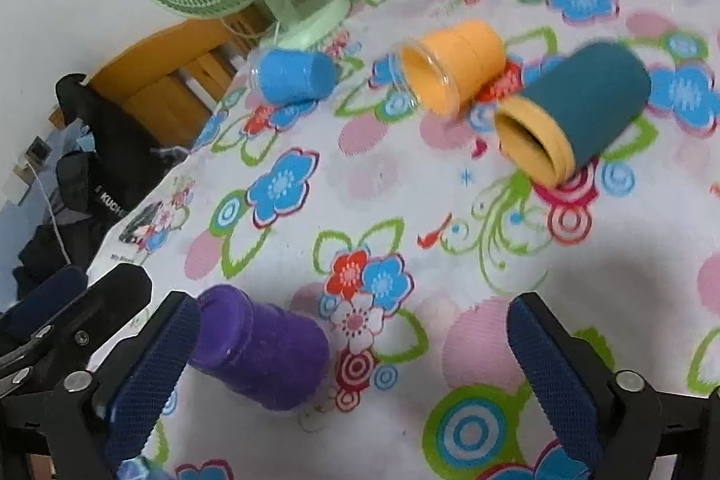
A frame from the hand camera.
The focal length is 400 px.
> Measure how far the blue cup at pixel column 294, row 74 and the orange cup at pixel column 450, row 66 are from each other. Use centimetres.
19.9cm
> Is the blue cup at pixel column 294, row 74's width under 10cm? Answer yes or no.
Yes
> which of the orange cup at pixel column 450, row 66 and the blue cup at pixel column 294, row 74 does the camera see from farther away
The blue cup
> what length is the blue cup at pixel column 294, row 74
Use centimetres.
9.8cm
